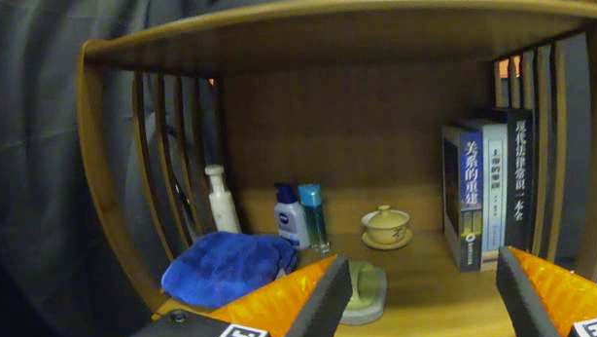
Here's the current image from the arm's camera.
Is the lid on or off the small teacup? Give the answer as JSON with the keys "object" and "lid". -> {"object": "teacup", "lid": "on"}
For the white bottle @ (220,200) and the pale round dish @ (366,290), whose distance to the camera is larger? -> the white bottle
Determine whether the saucer @ (387,246) is positioned farther from the camera than pixel (469,241). -> yes
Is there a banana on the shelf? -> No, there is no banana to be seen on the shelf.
the depth at the blue cloth @ (225,265)? Answer in millimetres. -> 451 millimetres
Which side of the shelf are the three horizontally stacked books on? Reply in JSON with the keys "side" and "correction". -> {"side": "right", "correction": "The books are standing upright, not stacked horizontally."}
Measured from the camera, is pixel (363,270) farther than pixel (218,203)? -> no
